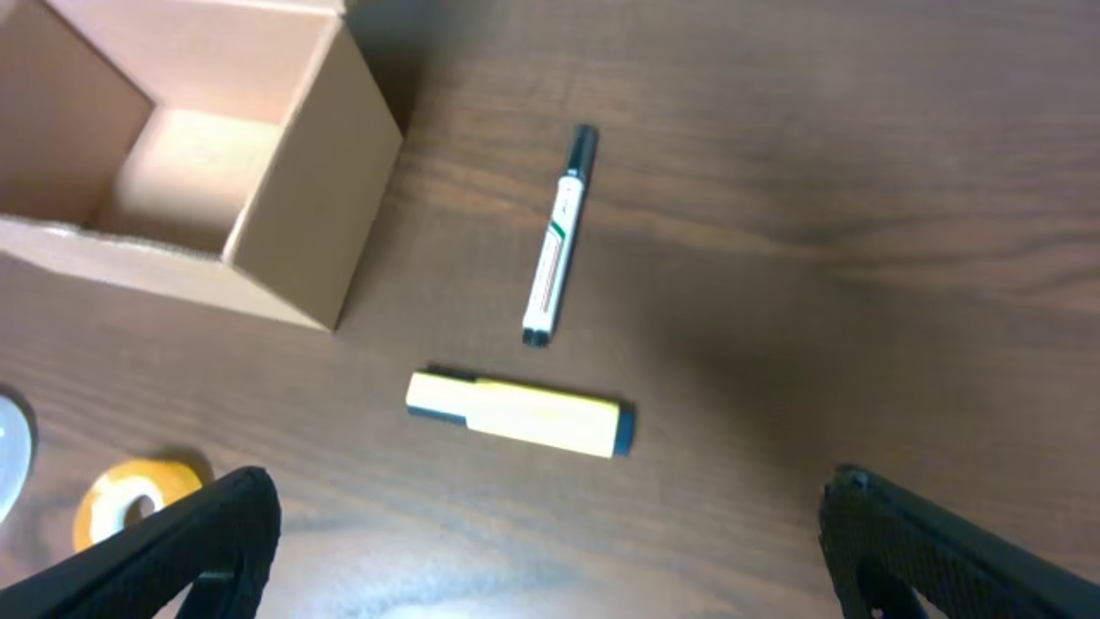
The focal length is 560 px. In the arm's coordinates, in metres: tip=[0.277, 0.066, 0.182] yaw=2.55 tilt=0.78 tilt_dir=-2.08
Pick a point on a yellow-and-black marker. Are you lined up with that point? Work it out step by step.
Yellow-and-black marker: at (571, 422)
Spot straight below the gripper: (580, 509)
Gap right in the image: about -0.003 m
Gap up in the image: about 0.041 m
Image right, in the arm's axes = (cos(yaw), sin(yaw)) = (cos(2.55), sin(2.55)) = (-0.830, 0.558)
Image up, in the arm's axes = (-sin(yaw), cos(yaw)) = (-0.558, -0.830)
Move = gap right * image right + gap up * image up = -0.003 * (-0.830, 0.558) + 0.041 * (-0.558, -0.830) = (-0.020, -0.036) m
New position = tip + move = (0.277, 0.066) + (-0.020, -0.036) = (0.257, 0.030) m
Length of the move = sqrt((-0.020)^2 + (-0.036)^2) = 0.041 m
Lined up (within 0.02 m)? 0.041 >= 0.02, so no
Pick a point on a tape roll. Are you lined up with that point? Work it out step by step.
Tape roll: at (162, 480)
Spot straight below the gripper: (580, 509)
Gap right in the image: about -0.215 m
Gap up in the image: about 0.012 m
Image right, in the arm's axes = (cos(yaw), sin(yaw)) = (cos(2.55), sin(2.55)) = (-0.830, 0.558)
Image up, in the arm's axes = (-sin(yaw), cos(yaw)) = (-0.558, -0.830)
Move = gap right * image right + gap up * image up = -0.215 * (-0.830, 0.558) + 0.012 * (-0.558, -0.830) = (0.172, -0.130) m
New position = tip + move = (0.277, 0.066) + (0.172, -0.130) = (0.449, -0.064) m
Length of the move = sqrt(0.172^2 + (-0.130)^2) = 0.216 m
Lined up (within 0.02 m)? 0.216 >= 0.02, so no
